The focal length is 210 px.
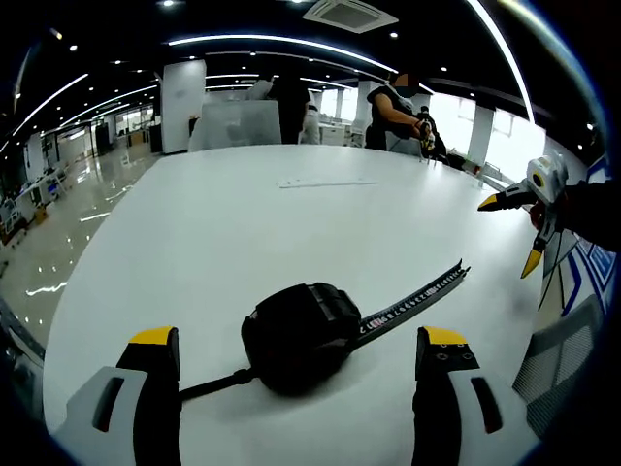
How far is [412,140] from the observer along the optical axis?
1.345 metres

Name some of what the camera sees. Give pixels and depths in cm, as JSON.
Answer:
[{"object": "thin dark strap", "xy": [210, 386], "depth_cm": 12.6}]

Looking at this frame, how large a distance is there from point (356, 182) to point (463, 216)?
371mm

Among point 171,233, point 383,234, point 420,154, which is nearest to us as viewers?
point 171,233

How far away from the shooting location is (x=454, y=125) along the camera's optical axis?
4.029 m

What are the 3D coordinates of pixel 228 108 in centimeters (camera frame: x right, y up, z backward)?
(-43.3, 72.8, -93.4)

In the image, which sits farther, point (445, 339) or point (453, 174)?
point (453, 174)

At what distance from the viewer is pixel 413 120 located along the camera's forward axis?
116.0 centimetres

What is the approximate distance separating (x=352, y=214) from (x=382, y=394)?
34.2 cm

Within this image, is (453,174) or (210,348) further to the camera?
(453,174)

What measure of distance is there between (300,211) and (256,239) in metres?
0.125

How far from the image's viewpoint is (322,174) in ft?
2.081

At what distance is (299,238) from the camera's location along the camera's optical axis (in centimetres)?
33.0

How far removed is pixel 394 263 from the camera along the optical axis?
0.969ft

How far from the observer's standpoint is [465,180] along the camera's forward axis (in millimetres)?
1105

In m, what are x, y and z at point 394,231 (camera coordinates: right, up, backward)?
(0.176, 0.011, -0.376)

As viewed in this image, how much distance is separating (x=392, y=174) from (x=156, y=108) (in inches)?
230.32

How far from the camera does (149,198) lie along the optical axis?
0.422m
